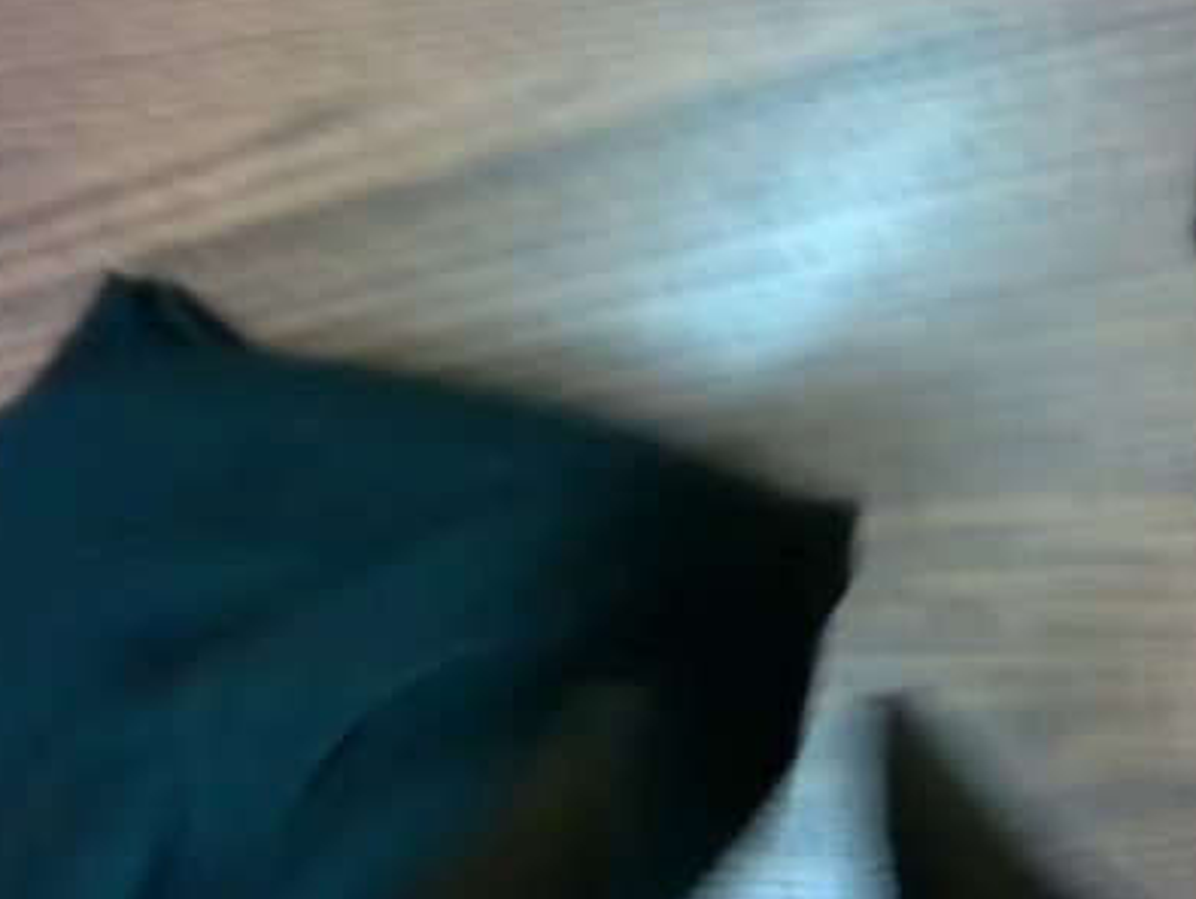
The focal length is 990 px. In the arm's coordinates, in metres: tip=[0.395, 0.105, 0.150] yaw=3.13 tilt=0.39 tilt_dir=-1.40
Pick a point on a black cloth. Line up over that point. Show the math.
Black cloth: at (332, 630)
Where the gripper would land: (796, 490)
Gap right in the picture ≈ -0.118 m
Gap up in the picture ≈ -0.036 m
Picture right, in the arm's axes = (cos(yaw), sin(yaw)) = (cos(3.13), sin(3.13)) = (-1.000, 0.012)
Picture up, in the arm's axes = (-sin(yaw), cos(yaw)) = (-0.012, -1.000)
Move = gap right × picture right + gap up × picture up = -0.118 × (-1.000, 0.012) + (-0.036) × (-0.012, -1.000) = (0.118, 0.035) m
Goal = tip + move = (0.395, 0.105) + (0.118, 0.035) = (0.513, 0.140) m
Length of the move = √(0.118² + 0.035²) = 0.123 m
Lined up before moving (within 0.02 m)? 0.123 ≥ 0.02, so no
